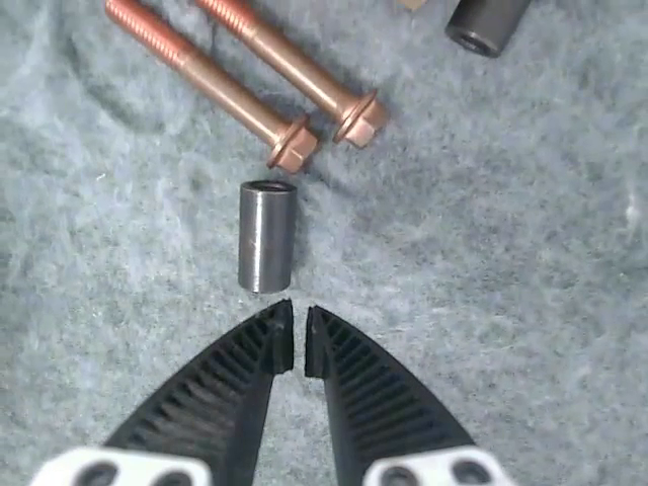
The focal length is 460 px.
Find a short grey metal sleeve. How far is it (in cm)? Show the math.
Location: (268, 201)
Edges: (266, 293), (268, 180)
Apparent size = √((268 - 266)² + (293 - 180)²) = 113 px
Real size ≈ 3.7 cm
Depth = focal length · real size / apparent size = 460 · 3.7 / 113 = 15.1 cm
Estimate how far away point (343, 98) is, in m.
0.139
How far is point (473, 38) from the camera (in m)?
0.133
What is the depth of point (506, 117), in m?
0.147
